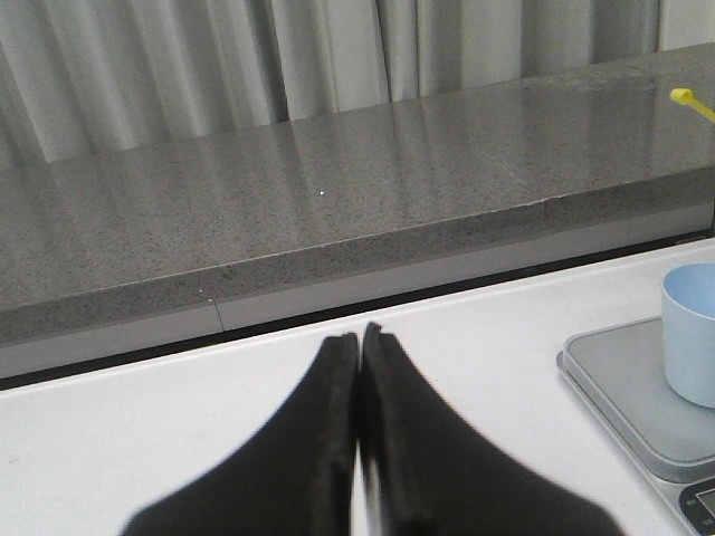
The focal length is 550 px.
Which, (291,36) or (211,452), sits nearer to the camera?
(211,452)

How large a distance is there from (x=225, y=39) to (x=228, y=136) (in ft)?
0.610

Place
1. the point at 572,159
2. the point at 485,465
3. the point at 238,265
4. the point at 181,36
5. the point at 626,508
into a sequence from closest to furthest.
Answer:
the point at 485,465
the point at 626,508
the point at 238,265
the point at 572,159
the point at 181,36

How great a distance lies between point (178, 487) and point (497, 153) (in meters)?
0.558

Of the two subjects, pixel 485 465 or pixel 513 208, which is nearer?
pixel 485 465

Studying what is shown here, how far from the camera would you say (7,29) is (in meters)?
0.978

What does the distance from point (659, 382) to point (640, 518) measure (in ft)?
0.330

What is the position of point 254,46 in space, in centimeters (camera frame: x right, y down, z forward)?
(-20.3, -38.3, 107.0)

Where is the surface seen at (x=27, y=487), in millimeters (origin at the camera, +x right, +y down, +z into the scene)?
(-280, 206, 465)

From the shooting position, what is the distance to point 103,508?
0.435 meters

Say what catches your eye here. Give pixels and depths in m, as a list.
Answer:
- scale (637, 391): 0.409 m

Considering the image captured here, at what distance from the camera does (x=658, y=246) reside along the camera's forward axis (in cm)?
65.8

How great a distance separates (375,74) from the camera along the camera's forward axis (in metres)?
1.119

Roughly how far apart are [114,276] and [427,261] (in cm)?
33.8

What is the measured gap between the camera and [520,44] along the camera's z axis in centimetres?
115.4

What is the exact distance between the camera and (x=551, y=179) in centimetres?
64.1

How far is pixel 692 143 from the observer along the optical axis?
67.6 centimetres

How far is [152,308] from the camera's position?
58.1 centimetres
